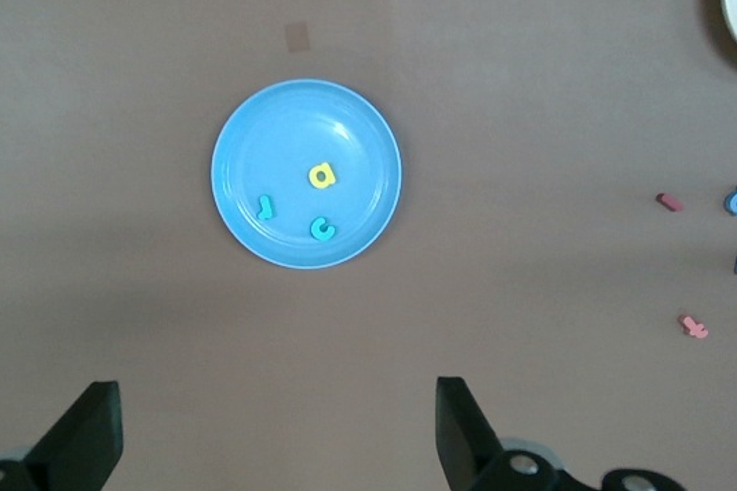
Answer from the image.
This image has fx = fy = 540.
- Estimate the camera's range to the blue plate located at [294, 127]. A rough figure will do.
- 57 centimetres.
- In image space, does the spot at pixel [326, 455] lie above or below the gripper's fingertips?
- Below.
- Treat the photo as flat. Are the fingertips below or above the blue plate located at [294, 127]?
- Below.
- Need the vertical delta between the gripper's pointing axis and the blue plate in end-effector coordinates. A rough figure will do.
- 9 centimetres up.
